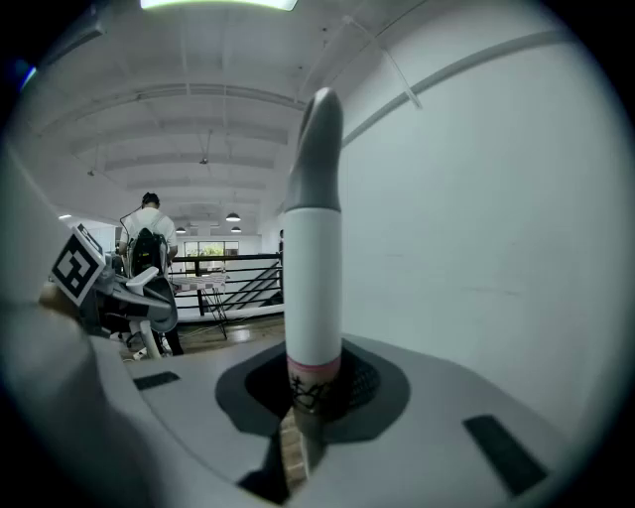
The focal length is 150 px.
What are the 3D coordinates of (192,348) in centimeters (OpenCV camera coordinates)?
(-141.4, 107.1, 123.2)

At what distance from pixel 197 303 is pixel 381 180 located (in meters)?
2.909

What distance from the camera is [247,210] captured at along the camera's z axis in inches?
285.56

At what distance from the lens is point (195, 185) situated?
4.215 m

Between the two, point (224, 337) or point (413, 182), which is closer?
point (413, 182)

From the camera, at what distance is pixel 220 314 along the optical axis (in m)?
1.957

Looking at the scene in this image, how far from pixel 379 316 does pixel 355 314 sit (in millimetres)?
267

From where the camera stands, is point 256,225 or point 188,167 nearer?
point 188,167

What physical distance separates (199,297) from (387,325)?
251.6 cm

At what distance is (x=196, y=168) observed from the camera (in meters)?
3.542

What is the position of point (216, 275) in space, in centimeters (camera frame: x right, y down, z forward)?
(-142.6, 29.6, 187.4)

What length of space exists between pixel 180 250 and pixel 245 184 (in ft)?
17.239

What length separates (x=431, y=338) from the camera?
66.6 cm

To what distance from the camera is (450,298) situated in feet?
1.968

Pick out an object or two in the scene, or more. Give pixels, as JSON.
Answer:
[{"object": "white broom", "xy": [313, 278]}]

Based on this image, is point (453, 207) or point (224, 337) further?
point (224, 337)

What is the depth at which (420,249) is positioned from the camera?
2.505 feet

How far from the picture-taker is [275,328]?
6.311 ft
